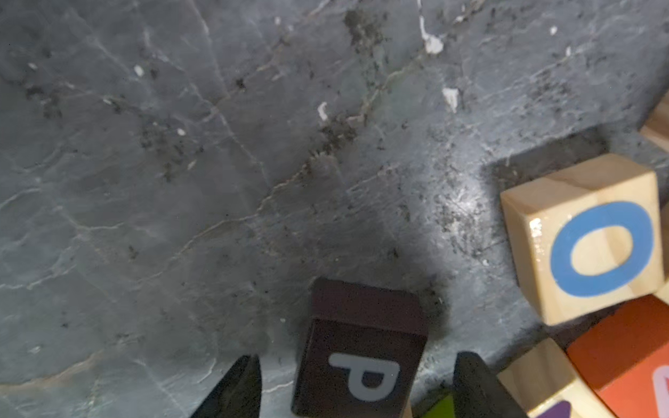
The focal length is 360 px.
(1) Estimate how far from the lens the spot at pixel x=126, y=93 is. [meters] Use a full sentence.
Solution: The camera is separated from the spot at pixel x=126, y=93 by 0.081 meters.
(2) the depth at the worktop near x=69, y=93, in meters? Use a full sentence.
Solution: The worktop near x=69, y=93 sits 0.081 meters from the camera.
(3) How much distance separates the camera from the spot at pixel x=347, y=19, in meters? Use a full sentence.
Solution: From the viewpoint of this photo, the spot at pixel x=347, y=19 is 0.074 meters away.
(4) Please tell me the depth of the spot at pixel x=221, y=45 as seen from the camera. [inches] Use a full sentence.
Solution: The estimated depth of the spot at pixel x=221, y=45 from the camera is 3.0 inches.
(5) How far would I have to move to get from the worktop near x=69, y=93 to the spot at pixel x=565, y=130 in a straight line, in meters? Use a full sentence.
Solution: Measured in 3D, the distance from the worktop near x=69, y=93 to the spot at pixel x=565, y=130 is 0.114 meters.
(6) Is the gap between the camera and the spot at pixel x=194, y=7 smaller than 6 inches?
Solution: Yes
